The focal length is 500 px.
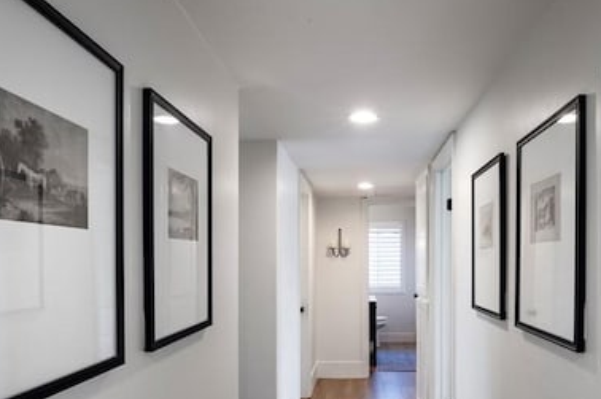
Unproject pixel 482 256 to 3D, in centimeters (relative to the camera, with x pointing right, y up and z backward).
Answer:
(90, -28, -238)

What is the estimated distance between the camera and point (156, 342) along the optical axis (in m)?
1.38

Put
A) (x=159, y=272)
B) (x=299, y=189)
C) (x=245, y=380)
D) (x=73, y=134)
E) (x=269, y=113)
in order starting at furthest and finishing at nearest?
(x=299, y=189) → (x=245, y=380) → (x=269, y=113) → (x=159, y=272) → (x=73, y=134)

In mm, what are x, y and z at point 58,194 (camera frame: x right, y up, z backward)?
(-442, 4, -989)

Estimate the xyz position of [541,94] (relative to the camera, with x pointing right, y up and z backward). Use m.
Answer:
(0.82, 0.35, -1.68)

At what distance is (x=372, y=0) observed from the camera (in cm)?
161

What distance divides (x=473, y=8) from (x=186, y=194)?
109 centimetres

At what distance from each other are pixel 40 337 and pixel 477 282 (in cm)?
206

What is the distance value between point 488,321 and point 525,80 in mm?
1088

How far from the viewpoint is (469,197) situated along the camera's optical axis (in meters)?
2.77

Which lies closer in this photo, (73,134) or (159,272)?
(73,134)

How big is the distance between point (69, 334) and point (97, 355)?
0.13 metres

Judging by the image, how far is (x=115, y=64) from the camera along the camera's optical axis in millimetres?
1238

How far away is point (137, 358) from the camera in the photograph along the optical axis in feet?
4.35

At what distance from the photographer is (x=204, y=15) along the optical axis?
1.78 metres

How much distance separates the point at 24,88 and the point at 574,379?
57.5 inches

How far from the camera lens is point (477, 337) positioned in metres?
2.46

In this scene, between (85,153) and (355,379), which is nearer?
(85,153)

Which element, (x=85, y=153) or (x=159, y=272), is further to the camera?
(x=159, y=272)

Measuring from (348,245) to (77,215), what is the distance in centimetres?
533

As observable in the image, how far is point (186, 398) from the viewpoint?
1686mm

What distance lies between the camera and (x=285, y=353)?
3793mm

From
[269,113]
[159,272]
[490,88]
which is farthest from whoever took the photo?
[269,113]
